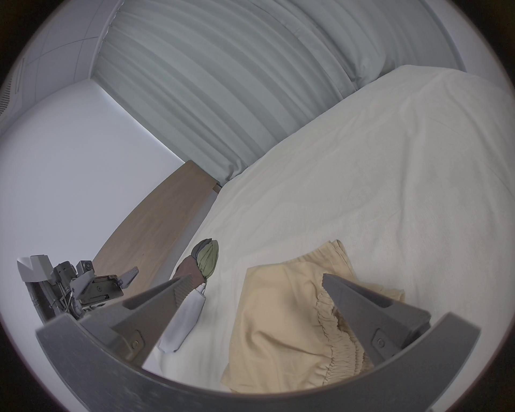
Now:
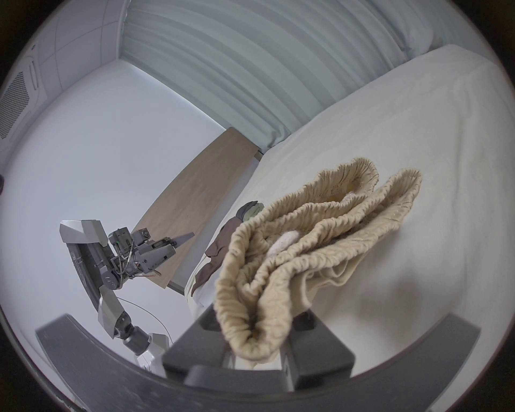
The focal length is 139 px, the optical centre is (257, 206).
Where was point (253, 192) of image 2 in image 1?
[208, 229]
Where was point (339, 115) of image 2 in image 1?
[289, 149]
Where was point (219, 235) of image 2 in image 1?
[175, 275]
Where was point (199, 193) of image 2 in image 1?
[155, 229]
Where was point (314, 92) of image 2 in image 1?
[268, 127]
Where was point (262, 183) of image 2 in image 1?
[218, 218]
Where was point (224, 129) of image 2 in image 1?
[182, 161]
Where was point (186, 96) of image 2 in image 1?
[148, 127]
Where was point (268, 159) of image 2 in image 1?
[225, 193]
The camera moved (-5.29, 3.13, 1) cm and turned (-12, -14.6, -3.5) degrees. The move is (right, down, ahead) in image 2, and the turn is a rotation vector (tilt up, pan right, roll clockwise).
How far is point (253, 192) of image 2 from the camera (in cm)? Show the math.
Match in image 1: (208, 229)
Lens distortion: small
Corrected for the turn = (208, 229) rotated by (12, 14.6, 3.5) degrees = (245, 197)
Shift in x = 245 - 253 = -8 px, too small to triangulate
Depth by eye ≈ 86.9 cm
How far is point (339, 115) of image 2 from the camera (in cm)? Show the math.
Match in image 1: (289, 149)
Lens distortion: too large to triangulate
Depth by eye ≈ 60.3 cm
